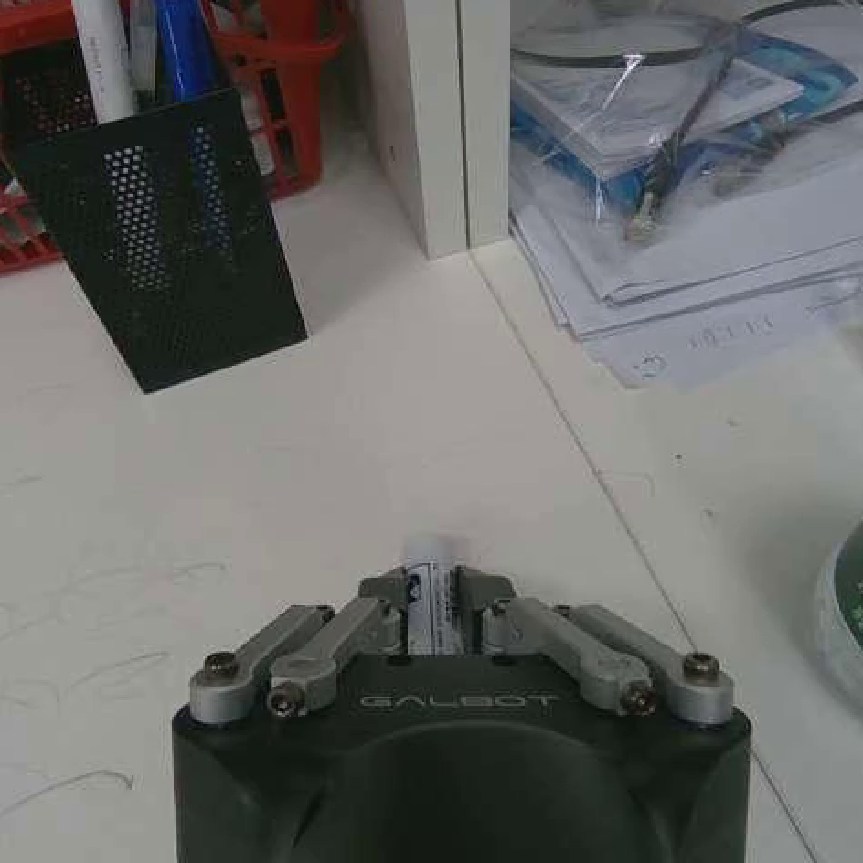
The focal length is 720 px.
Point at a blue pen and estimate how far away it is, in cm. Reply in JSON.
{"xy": [178, 48], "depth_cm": 24.2}
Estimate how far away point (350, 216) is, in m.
0.349
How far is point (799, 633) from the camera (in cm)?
21.0
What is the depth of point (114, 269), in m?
0.247
